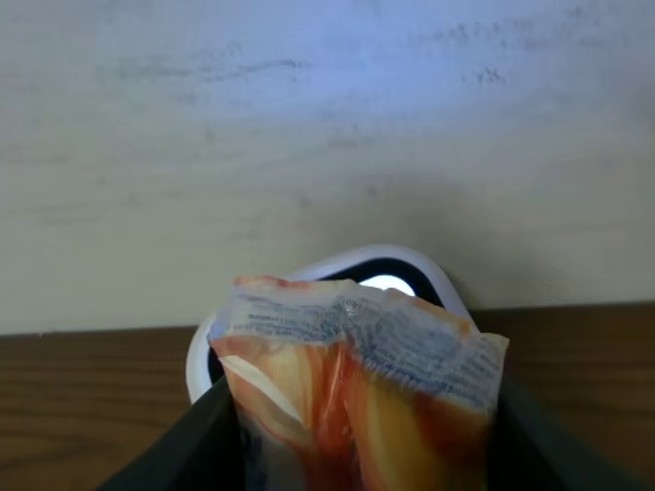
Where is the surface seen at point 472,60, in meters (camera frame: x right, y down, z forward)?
(0.045, -0.057, 0.134)

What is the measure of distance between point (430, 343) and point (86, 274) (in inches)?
7.79

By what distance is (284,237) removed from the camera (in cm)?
19.3

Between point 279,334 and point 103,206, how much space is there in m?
0.15

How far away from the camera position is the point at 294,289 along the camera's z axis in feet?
0.27

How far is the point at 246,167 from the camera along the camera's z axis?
0.17 metres

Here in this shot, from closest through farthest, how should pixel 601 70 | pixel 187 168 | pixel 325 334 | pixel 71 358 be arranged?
pixel 325 334, pixel 601 70, pixel 187 168, pixel 71 358

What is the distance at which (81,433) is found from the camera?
0.22 metres

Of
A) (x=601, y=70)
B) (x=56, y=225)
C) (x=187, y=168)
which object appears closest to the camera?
(x=601, y=70)

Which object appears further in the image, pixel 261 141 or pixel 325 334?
pixel 261 141

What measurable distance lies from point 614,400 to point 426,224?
115mm

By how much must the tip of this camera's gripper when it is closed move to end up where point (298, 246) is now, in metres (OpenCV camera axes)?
(-0.018, -0.034, 0.101)

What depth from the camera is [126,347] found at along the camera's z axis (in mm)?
252

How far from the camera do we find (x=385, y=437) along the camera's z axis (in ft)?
0.23

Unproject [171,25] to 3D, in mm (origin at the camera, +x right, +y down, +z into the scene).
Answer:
(-47, -66, 135)

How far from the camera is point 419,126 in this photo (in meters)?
0.15

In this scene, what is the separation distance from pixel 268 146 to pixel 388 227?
2.32 inches

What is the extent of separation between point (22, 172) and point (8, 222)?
0.03 m

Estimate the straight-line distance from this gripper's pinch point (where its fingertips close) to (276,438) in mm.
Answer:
24

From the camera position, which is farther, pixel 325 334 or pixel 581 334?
pixel 581 334

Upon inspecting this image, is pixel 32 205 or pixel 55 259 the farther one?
pixel 55 259

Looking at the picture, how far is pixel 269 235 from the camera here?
192 mm

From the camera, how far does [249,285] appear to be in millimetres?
84

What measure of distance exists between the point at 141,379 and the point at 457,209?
0.594 ft

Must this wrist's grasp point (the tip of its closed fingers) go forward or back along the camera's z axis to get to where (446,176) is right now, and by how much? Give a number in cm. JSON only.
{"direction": "forward", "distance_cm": 6.9}

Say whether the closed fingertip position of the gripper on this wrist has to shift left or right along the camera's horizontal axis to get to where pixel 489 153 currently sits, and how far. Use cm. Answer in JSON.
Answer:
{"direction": "right", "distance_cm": 5.3}

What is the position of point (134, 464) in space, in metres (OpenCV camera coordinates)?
(-0.027, 0.031, 0.064)
